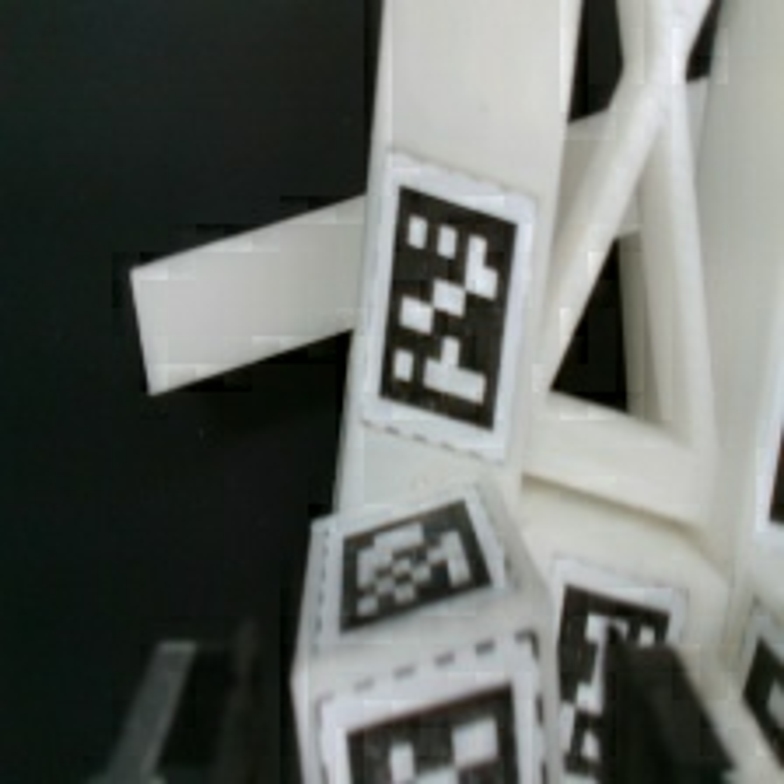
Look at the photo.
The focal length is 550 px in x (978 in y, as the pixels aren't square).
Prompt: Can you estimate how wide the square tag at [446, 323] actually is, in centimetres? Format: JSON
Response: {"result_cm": 2.4}

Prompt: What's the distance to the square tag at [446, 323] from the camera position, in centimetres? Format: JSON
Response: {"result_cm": 9.0}

